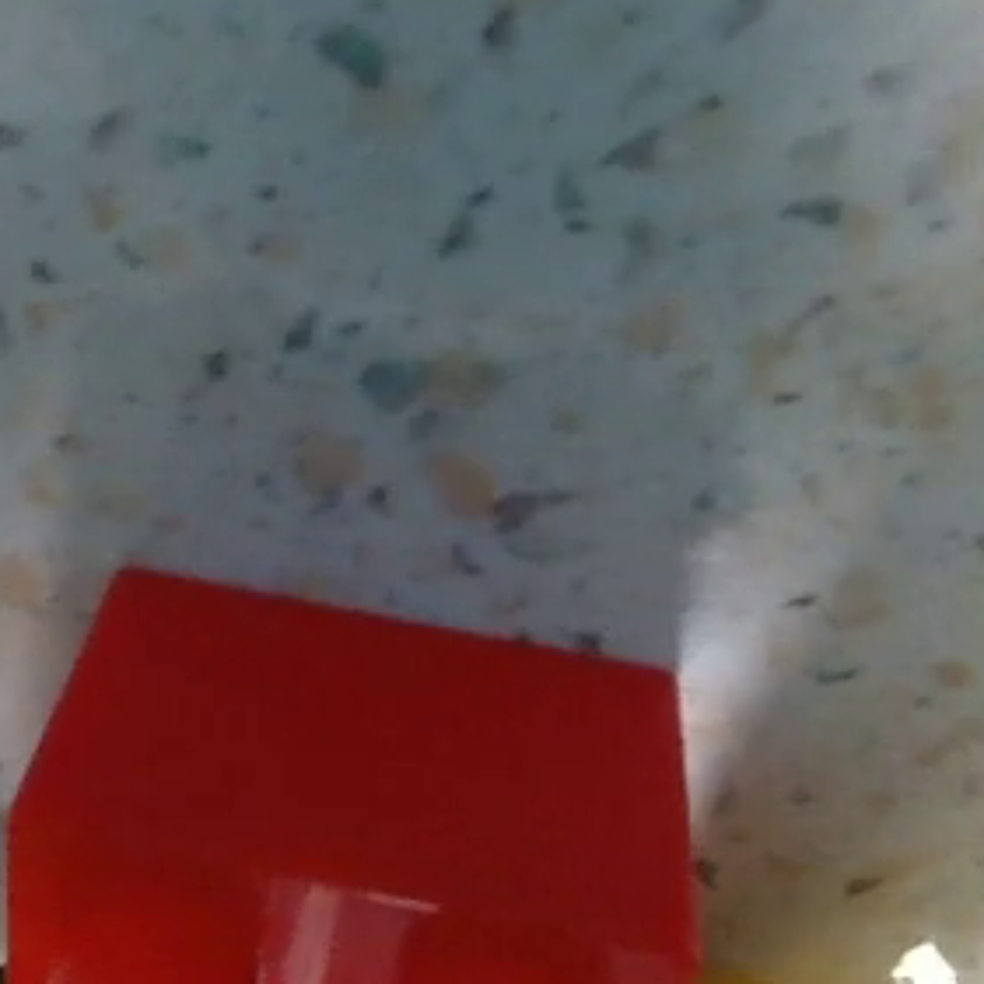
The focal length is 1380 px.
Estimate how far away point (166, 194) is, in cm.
6.3
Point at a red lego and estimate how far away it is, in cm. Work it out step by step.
Position in the image: (355, 954)
Edge pixels: (8, 962), (695, 962)
Apparent size = 695 - 8 = 687 px
Actual size ~ 3.2 cm
Distance from the camera = focal length * actual size / apparent size = 1380 * 3.2 / 687 = 6.4 cm
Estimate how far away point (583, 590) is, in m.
0.07
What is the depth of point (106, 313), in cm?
6.7
